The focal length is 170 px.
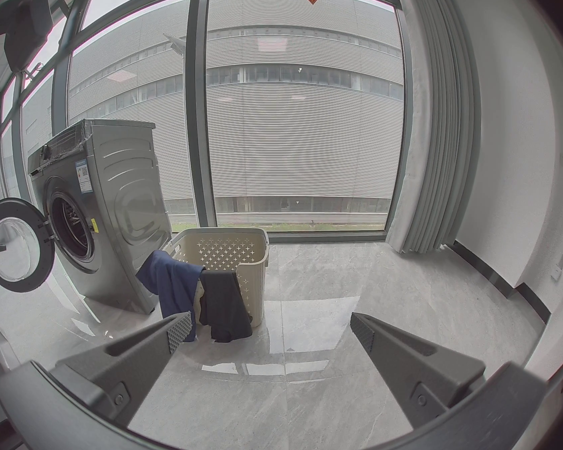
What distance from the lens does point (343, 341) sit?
1.955 feet

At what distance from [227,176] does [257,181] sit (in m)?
0.211

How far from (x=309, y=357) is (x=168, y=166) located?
138.9 cm

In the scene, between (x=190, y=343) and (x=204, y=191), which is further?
(x=204, y=191)

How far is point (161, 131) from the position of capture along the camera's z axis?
947mm

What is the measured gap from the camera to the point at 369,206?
1343mm

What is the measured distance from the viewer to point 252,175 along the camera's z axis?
1.164 m

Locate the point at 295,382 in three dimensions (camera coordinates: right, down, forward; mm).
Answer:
(58, 523, 454)

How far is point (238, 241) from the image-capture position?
733 millimetres

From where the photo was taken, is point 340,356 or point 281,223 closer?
point 340,356

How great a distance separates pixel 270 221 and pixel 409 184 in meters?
1.018

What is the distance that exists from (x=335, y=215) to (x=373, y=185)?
38.6cm

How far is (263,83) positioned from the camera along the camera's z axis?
918mm

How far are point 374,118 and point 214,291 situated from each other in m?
1.420

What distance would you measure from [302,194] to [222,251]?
0.741 m

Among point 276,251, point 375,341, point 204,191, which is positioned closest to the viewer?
point 375,341

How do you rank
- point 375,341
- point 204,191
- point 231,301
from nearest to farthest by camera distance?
point 375,341, point 231,301, point 204,191

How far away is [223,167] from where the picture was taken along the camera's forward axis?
3.677ft

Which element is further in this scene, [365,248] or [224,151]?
[365,248]

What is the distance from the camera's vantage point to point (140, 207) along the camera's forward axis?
0.598m

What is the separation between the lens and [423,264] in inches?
41.17

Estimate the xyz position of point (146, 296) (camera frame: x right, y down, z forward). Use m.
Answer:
(-0.599, 0.325, 0.610)

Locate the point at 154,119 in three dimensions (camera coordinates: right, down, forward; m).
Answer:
(-0.865, -0.743, 0.905)
